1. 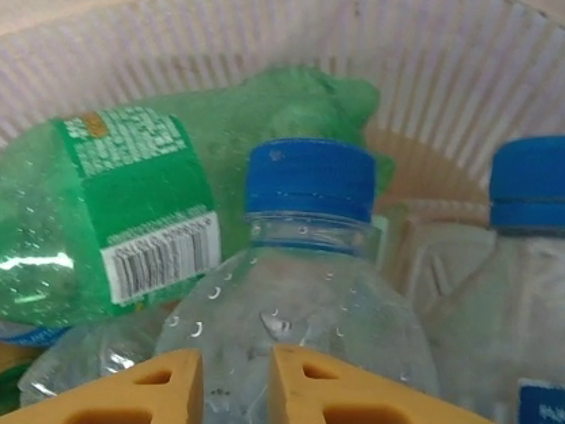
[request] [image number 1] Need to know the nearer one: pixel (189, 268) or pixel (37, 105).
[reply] pixel (189, 268)
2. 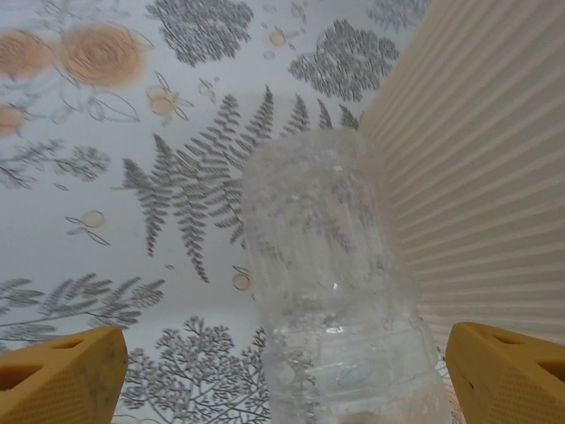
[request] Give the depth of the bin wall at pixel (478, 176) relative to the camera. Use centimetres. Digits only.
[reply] 10.3
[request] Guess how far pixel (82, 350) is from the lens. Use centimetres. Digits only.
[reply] 7.6
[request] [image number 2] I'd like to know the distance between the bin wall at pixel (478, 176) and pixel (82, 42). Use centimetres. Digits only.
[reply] 19.8
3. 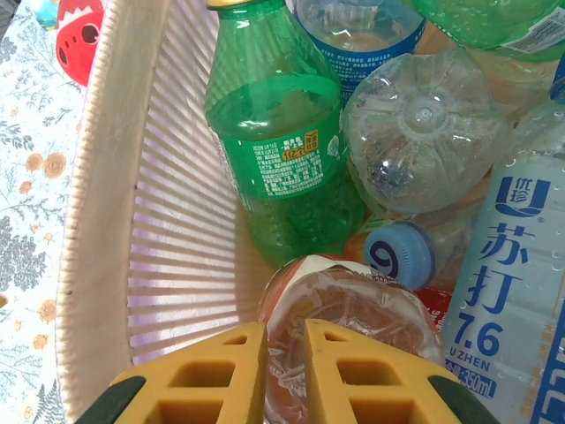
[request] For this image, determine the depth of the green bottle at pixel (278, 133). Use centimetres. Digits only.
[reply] 13.9
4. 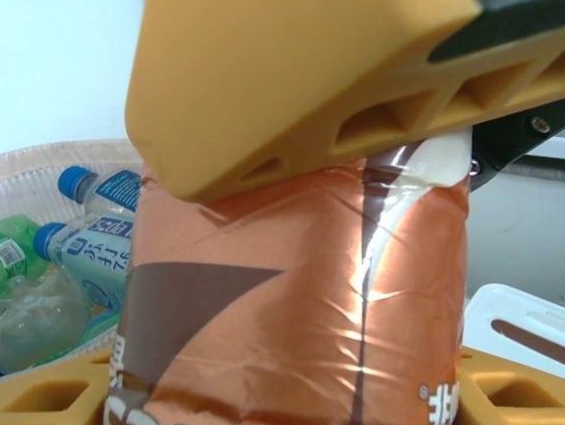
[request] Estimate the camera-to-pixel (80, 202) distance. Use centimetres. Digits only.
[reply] 33.7
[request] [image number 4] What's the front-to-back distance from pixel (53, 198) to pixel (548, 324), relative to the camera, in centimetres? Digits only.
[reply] 5.5
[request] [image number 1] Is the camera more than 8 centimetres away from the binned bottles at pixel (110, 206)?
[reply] Yes.
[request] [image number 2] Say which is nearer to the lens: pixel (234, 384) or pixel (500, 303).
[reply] pixel (500, 303)
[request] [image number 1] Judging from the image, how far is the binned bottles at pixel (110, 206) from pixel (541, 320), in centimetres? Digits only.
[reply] 9.8
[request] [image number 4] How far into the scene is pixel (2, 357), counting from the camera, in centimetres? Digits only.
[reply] 23.6
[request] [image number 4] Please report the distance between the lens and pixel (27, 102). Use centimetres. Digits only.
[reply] 47.9
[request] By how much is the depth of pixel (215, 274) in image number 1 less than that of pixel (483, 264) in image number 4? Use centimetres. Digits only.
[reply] 55.5
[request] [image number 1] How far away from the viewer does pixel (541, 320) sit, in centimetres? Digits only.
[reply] 11.3
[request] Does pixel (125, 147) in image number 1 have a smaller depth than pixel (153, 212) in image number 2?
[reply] Yes.
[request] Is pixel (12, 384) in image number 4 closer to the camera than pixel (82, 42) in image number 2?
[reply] Yes.
